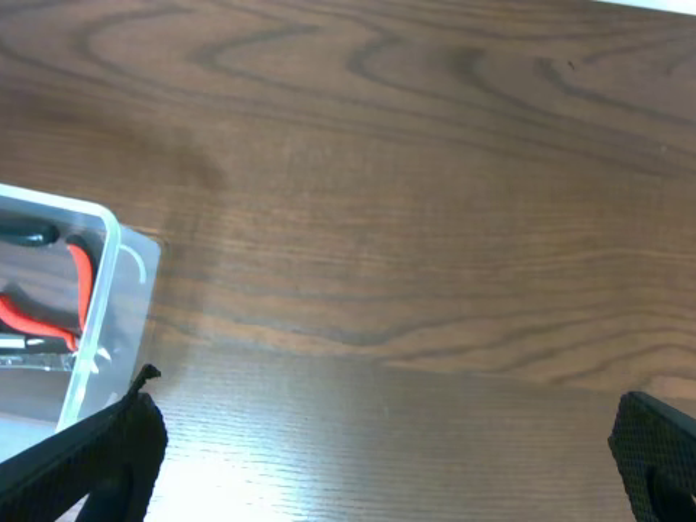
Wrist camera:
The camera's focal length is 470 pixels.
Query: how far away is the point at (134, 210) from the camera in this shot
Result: Its depth is about 0.409 m.
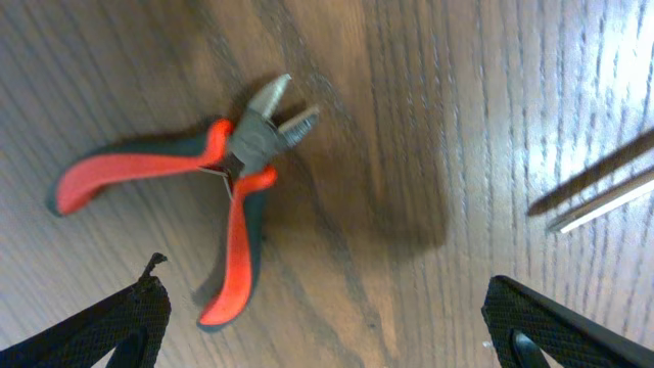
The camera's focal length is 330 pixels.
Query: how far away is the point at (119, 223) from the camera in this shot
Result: Its depth is about 0.136 m.
